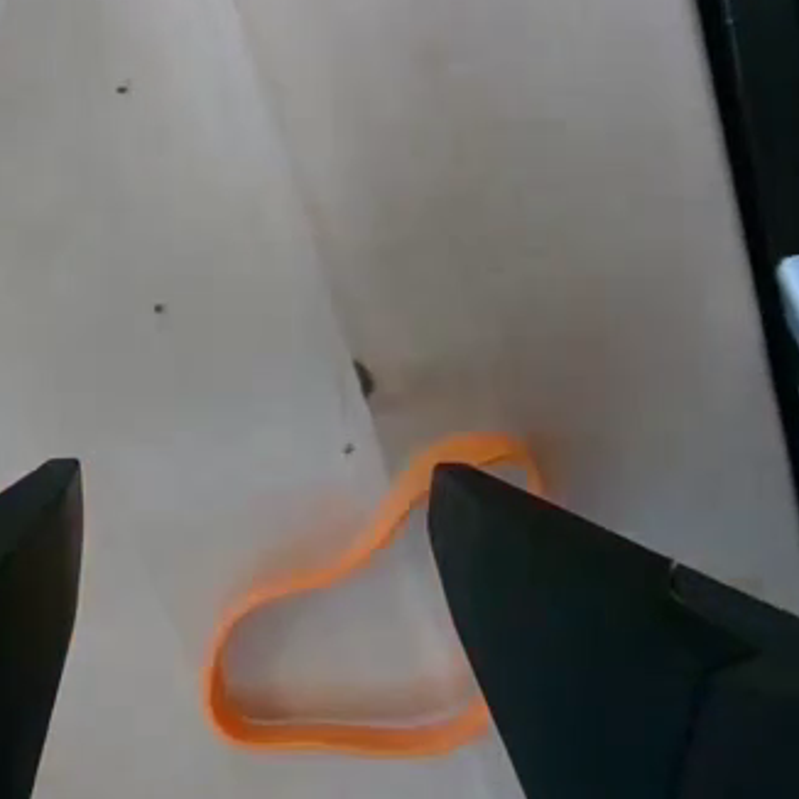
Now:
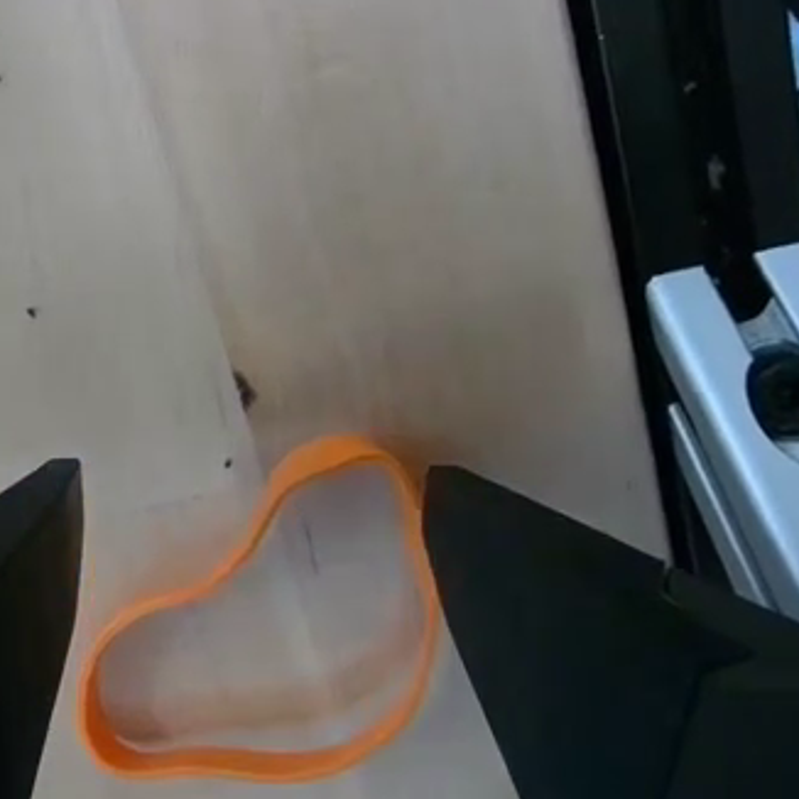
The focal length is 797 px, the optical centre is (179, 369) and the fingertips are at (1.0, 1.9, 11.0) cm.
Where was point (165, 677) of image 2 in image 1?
[289, 657]
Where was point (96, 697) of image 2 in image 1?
[221, 674]
